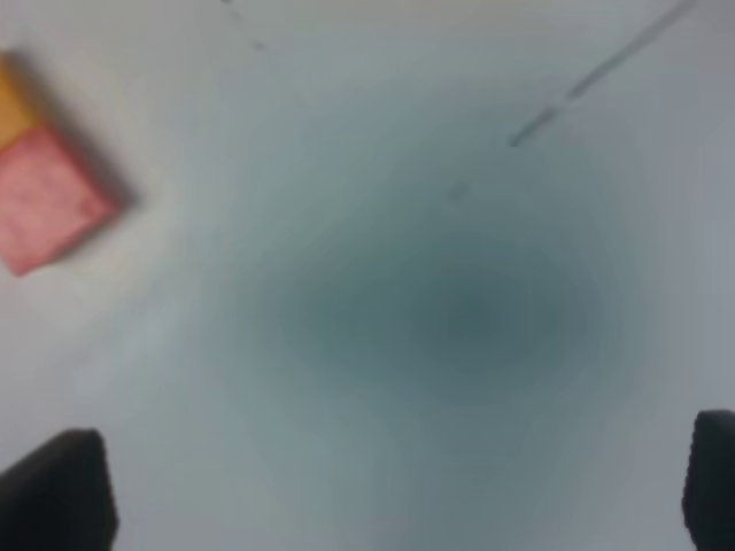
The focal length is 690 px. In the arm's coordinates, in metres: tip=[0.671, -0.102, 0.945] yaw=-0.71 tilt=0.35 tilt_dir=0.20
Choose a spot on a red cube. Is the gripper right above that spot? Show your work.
Red cube: at (52, 201)
Spot straight below the gripper: (283, 306)
Offset right in the picture ≈ -0.085 m
Offset up in the picture ≈ 0.044 m
Picture right, in the arm's axes = (cos(yaw), sin(yaw)) = (cos(-0.71), sin(-0.71)) = (0.758, -0.652)
Picture up, in the arm's axes = (-sin(yaw), cos(yaw)) = (0.652, 0.758)
Move = offset right · picture right + offset up · picture up = -0.085 · (0.758, -0.652) + 0.044 · (0.652, 0.758) = (-0.036, 0.089) m
New position = tip + move = (0.671, -0.102) + (-0.036, 0.089) = (0.635, -0.013) m
Length of the move = √((-0.036)² + 0.089²) = 0.096 m
Lined up (within 0.02 m)? 0.096 ≥ 0.02, so no
